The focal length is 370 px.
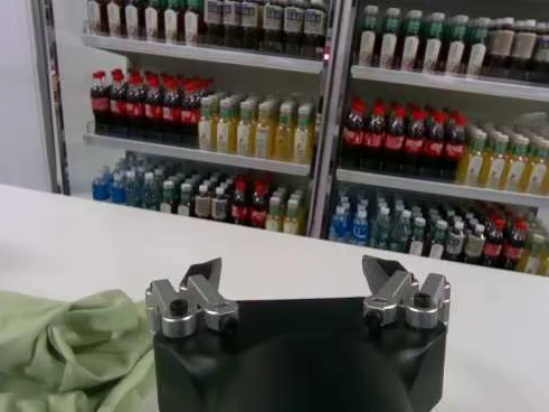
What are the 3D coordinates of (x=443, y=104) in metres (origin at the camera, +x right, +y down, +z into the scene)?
(0.712, -0.426, 1.491)

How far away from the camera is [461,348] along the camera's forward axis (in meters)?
0.361

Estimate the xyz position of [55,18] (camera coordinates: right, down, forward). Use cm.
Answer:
(-74.9, -64.3, 131.0)

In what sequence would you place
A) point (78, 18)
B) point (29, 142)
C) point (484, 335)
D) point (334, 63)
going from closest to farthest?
point (484, 335)
point (334, 63)
point (78, 18)
point (29, 142)

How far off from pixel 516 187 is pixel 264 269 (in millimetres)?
1161

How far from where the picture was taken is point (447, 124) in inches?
49.46

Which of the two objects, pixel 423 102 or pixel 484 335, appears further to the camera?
pixel 423 102

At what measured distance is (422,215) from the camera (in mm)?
1376

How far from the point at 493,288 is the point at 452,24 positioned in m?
1.057

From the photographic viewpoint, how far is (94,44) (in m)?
1.407

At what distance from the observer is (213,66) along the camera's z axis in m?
1.634

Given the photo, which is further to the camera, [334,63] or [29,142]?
[29,142]

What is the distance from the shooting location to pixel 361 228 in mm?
1376

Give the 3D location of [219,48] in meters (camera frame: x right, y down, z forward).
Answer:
(-0.194, -0.563, 1.330)

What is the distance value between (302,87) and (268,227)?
0.641 metres

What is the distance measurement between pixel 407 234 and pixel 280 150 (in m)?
0.578

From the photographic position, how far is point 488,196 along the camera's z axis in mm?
1228

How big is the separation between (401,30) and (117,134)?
1.137 m

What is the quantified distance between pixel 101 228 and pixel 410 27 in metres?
1.175

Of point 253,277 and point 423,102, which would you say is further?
point 423,102

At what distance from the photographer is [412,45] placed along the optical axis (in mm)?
1217

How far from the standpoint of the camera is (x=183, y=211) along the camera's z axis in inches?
59.54

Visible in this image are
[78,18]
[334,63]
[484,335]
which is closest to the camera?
[484,335]
